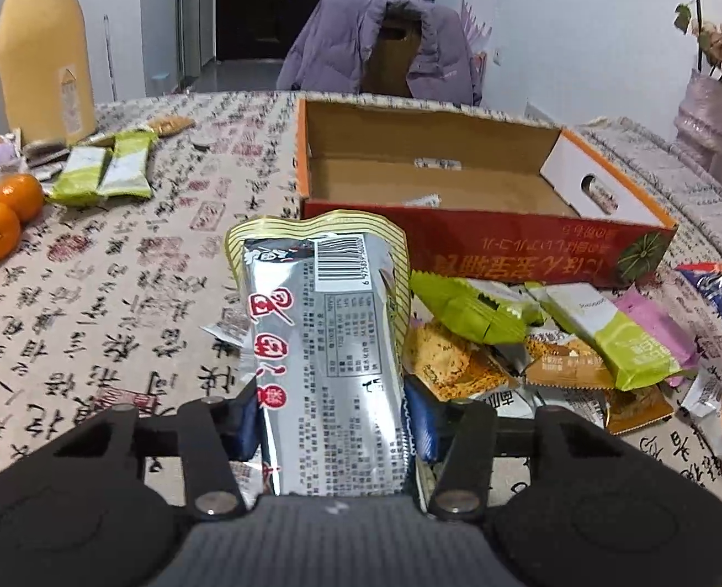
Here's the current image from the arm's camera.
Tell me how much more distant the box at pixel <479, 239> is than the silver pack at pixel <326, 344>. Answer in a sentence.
Relative to the camera, the box at pixel <479, 239> is deeper than the silver pack at pixel <326, 344> by 126 millimeters.
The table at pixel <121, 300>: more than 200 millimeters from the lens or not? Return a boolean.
True
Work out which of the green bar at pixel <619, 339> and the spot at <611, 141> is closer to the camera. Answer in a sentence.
Comparing how far the green bar at pixel <619, 339> and the spot at <611, 141> are from the camera, the nearer is the green bar at pixel <619, 339>.
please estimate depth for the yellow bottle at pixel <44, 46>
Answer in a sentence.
The distance between the camera and the yellow bottle at pixel <44, 46> comes out to 329 millimeters.
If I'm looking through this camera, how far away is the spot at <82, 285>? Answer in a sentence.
The camera sees the spot at <82, 285> at a depth of 258 millimeters.
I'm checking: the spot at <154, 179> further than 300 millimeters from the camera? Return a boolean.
True
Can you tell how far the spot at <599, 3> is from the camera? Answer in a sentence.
The distance from the camera to the spot at <599, 3> is 944 millimeters.
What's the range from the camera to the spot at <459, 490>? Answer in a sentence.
In this image, the depth of the spot at <459, 490> is roughly 65 millimeters.
